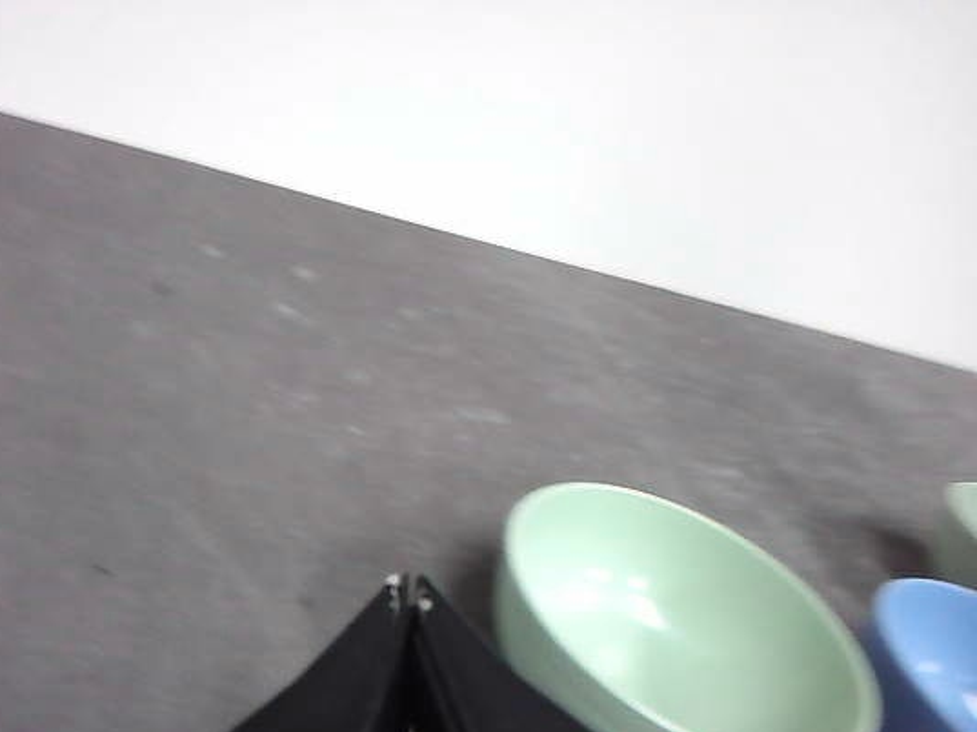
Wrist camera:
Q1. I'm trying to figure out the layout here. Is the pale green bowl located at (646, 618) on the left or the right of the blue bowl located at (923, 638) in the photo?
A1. left

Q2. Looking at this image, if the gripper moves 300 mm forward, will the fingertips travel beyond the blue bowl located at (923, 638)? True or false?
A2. True

